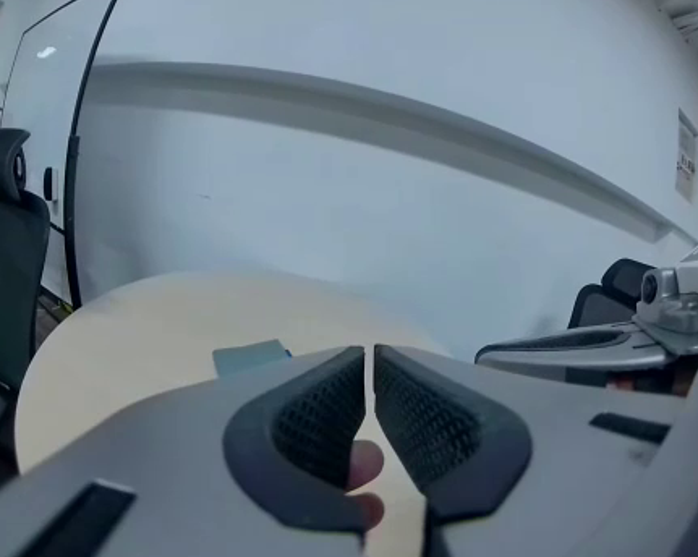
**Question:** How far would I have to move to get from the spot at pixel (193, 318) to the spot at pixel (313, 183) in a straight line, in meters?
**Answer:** about 0.643 m

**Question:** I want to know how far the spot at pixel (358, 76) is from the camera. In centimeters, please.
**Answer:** about 63.5 cm

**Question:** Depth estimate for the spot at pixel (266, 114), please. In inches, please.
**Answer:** about 32.5 in

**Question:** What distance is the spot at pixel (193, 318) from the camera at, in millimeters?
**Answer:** about 627 mm

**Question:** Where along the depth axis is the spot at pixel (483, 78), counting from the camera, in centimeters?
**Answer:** about 60.9 cm

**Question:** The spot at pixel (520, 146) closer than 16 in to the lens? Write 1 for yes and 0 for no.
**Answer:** 0

